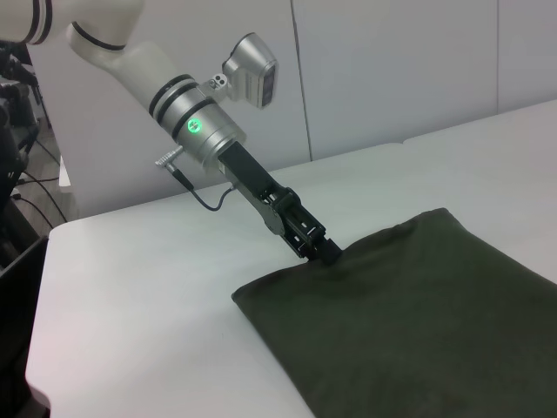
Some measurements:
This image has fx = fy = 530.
sensor-to-spot at (x=129, y=125) distance: 827 mm
range to the spot at (x=375, y=194): 731 mm
the spot at (x=288, y=251) camera range: 616 mm
the spot at (x=16, y=309) camera depth: 697 mm
the spot at (x=74, y=233)–the spot at (x=539, y=172) distance: 653 mm
depth reading for the spot at (x=238, y=233): 687 mm
